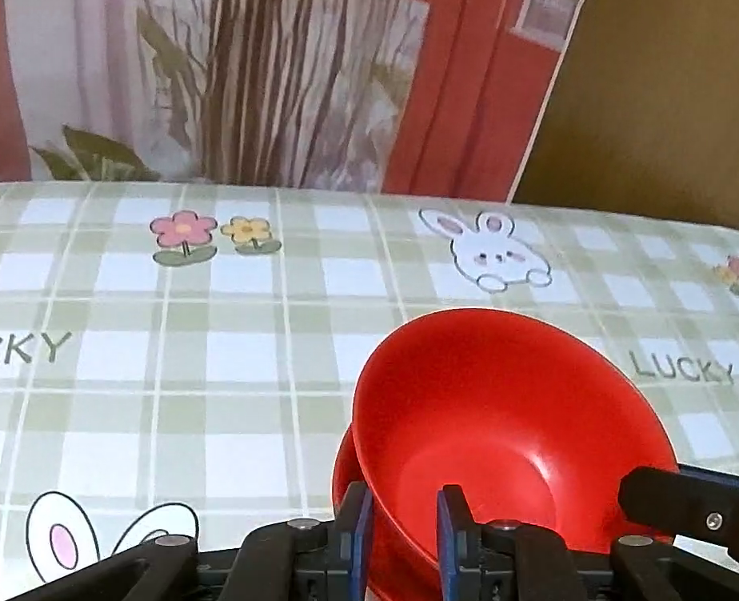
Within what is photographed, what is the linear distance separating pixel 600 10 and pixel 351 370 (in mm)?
329

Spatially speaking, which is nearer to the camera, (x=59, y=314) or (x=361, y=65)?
(x=59, y=314)

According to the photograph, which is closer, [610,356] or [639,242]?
[610,356]

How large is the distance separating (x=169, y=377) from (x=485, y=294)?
196 mm

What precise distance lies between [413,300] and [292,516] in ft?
0.508

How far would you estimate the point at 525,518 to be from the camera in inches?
7.89

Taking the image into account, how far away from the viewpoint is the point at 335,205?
41.2cm

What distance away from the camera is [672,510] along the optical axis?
0.524 feet

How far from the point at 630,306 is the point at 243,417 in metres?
0.273

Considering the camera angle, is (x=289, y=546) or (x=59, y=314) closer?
(x=289, y=546)

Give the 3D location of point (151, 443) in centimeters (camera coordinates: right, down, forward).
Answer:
(-9.7, 6.2, 24.8)

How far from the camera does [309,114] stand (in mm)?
422

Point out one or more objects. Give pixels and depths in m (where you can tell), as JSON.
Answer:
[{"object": "checked-cloth desk", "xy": [93, 391], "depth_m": 0.261}, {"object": "red plastic bowl", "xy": [493, 423], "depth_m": 0.219}, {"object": "red plate", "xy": [405, 583]}]

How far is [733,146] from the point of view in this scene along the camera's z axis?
486 millimetres

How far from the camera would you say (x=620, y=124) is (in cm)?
47.1

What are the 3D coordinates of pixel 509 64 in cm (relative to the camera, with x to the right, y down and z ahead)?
(9.8, -17.3, 40.2)

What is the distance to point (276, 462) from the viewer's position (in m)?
0.255

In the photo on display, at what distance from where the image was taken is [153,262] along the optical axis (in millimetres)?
332
